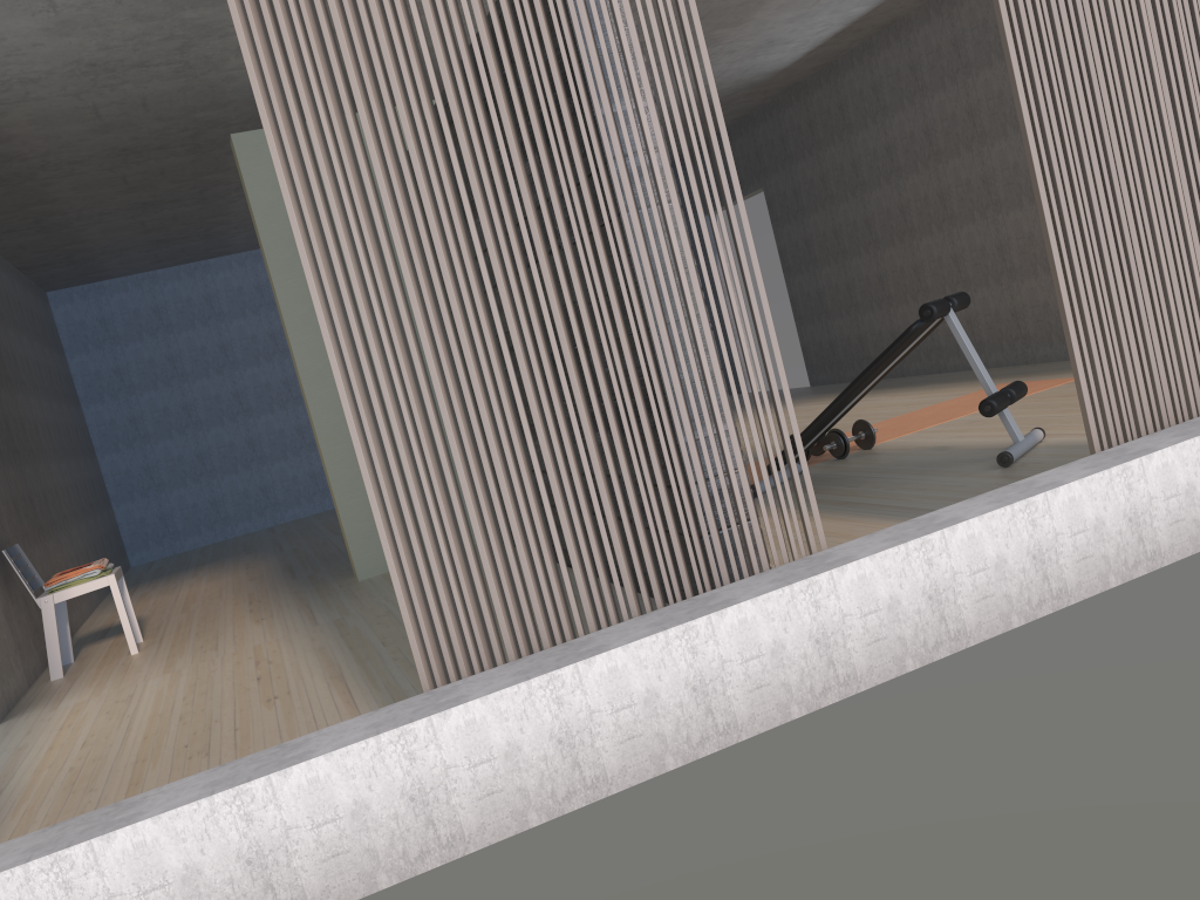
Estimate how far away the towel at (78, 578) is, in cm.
541.6
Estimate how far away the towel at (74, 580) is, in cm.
541.4
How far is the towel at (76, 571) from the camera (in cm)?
540.9
